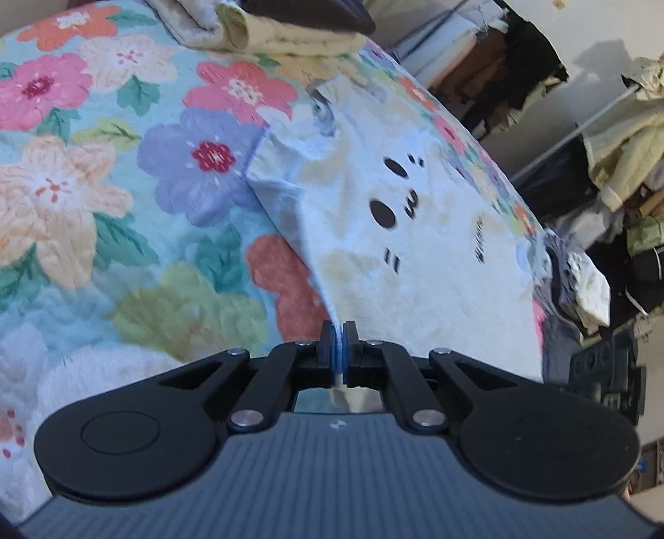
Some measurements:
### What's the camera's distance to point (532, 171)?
1252 millimeters.

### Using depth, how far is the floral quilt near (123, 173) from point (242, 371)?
246 millimeters.

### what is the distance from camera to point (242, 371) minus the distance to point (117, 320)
-96 millimeters.

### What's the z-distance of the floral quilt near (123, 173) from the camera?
231 millimeters.

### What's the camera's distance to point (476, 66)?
1040 millimeters.

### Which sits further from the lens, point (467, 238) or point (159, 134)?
Point (467, 238).

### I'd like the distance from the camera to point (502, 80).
1021 millimeters.

